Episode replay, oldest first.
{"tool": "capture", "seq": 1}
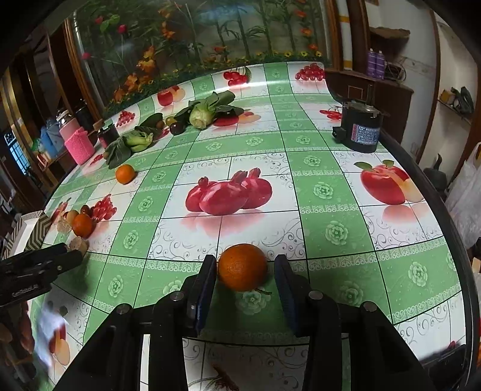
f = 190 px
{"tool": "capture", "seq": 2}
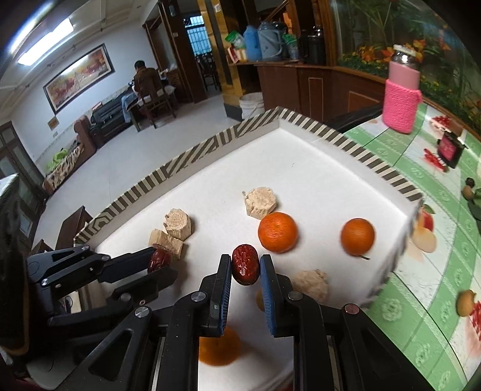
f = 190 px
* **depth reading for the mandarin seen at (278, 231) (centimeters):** 13.7
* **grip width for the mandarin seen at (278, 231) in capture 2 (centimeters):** 3.2
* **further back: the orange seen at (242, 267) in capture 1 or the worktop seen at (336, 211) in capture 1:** worktop
